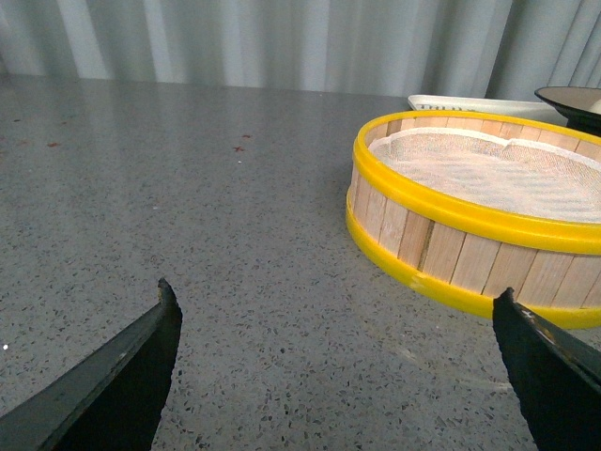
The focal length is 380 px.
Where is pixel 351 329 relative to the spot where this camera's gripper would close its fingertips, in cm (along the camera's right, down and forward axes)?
(1.9, 3.3, 10.4)

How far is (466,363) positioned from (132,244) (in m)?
0.225

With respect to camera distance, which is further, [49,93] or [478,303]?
[49,93]

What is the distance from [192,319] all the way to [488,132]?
325 millimetres

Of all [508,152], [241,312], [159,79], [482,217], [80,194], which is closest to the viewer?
[482,217]

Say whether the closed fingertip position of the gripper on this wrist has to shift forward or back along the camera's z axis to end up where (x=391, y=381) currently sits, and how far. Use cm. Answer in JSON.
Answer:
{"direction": "forward", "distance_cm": 7.7}

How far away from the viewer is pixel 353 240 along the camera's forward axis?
0.921 ft

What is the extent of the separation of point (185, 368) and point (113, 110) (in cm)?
51.2

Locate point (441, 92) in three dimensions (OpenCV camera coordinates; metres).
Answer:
(0.272, -0.266, 0.717)

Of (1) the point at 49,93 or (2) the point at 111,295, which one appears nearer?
(2) the point at 111,295

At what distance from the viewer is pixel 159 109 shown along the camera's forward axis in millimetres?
577

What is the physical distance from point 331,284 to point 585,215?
20.0 centimetres

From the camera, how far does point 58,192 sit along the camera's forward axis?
33.0 centimetres

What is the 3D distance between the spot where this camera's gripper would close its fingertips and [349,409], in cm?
8.6

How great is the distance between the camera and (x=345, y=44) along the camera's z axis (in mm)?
683

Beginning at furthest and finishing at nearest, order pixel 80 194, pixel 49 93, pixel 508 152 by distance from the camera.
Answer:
1. pixel 49 93
2. pixel 508 152
3. pixel 80 194

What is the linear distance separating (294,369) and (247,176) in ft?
0.768

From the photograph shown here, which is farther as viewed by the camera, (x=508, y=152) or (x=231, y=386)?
(x=508, y=152)

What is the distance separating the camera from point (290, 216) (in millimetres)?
310

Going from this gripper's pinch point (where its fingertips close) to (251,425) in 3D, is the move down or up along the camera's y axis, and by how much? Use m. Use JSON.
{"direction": "down", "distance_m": 0.060}

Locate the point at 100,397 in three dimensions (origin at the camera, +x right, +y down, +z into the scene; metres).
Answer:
(-0.035, 0.029, 0.066)

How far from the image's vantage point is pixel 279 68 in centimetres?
71.1

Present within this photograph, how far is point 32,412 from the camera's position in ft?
0.200

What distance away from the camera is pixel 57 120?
0.503 metres

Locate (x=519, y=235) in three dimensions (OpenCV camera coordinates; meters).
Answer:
(0.110, 0.002, 0.187)

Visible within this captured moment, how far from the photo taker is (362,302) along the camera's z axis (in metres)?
0.225

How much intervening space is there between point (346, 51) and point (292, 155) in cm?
37.2
